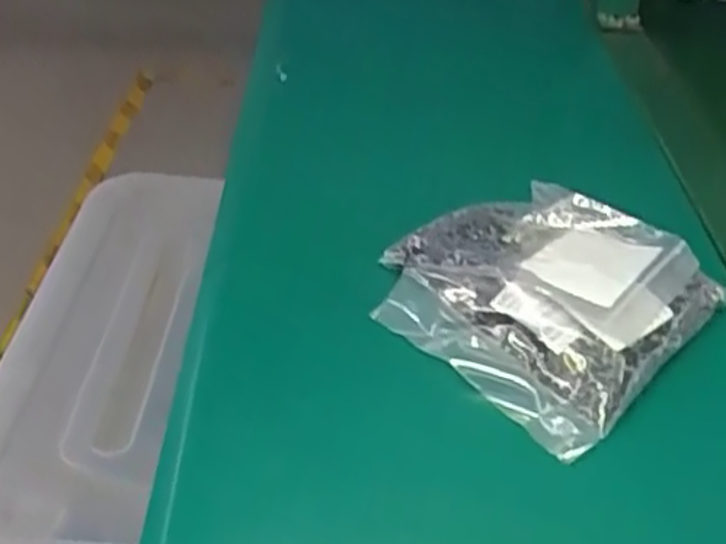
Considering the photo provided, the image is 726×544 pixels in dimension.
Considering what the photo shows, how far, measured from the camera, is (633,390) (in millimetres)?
411

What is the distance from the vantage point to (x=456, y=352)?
0.426m

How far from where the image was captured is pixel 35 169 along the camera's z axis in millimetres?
1772

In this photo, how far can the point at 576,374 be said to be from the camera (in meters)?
0.417

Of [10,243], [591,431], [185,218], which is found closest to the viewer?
[591,431]

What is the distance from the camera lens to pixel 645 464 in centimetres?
39.4

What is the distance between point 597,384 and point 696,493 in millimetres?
64

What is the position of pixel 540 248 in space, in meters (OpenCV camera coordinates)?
(0.091, -0.012, 0.445)

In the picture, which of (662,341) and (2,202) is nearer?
(662,341)

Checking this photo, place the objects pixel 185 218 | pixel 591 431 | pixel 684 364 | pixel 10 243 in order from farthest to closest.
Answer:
pixel 10 243 > pixel 185 218 > pixel 684 364 > pixel 591 431

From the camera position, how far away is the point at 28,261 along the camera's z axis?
5.708 ft

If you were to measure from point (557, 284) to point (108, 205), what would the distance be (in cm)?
79.6

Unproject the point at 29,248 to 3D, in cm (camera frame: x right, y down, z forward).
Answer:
(-66.3, -4.8, 174.2)

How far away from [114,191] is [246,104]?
0.232m

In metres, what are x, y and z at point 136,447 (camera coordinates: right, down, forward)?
(-0.215, 0.166, 0.829)

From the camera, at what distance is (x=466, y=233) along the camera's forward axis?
48.2 centimetres

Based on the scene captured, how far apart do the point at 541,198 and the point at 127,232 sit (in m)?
0.669

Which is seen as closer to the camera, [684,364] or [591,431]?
[591,431]

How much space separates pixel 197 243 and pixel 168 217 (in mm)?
75

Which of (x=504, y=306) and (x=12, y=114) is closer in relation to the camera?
(x=504, y=306)

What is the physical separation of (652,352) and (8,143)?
5.347 ft

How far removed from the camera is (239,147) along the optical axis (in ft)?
4.146
